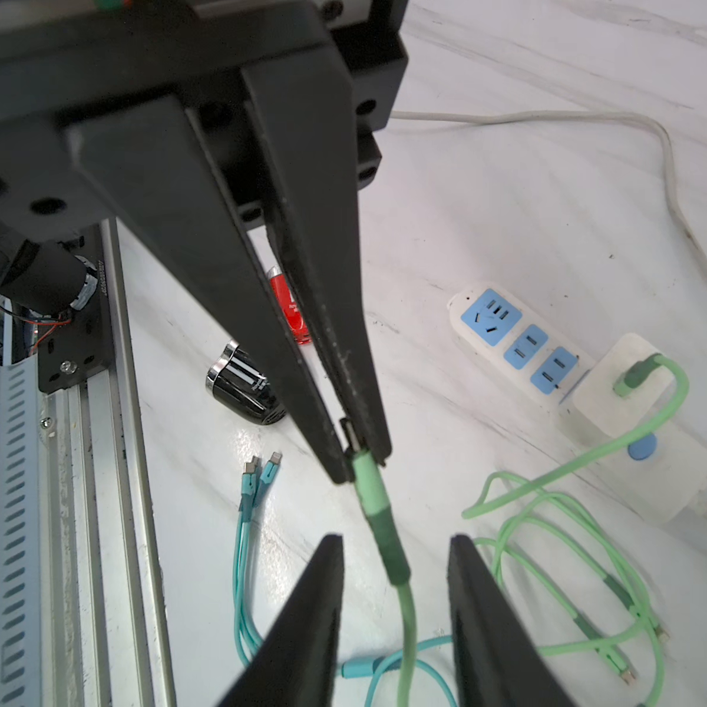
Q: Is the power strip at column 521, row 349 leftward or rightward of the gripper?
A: right
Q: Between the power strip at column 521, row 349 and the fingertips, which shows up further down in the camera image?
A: the fingertips
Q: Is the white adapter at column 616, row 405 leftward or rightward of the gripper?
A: right
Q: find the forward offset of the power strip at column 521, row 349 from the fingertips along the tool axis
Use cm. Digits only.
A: 19.1
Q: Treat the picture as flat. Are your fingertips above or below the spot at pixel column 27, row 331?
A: below
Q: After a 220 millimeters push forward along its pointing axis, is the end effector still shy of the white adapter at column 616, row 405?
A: no
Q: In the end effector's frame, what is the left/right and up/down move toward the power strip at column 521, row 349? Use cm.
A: right by 9.0, then down by 4.6
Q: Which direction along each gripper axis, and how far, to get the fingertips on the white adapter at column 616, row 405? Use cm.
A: right by 11.6, then down by 3.4, then forward by 11.0
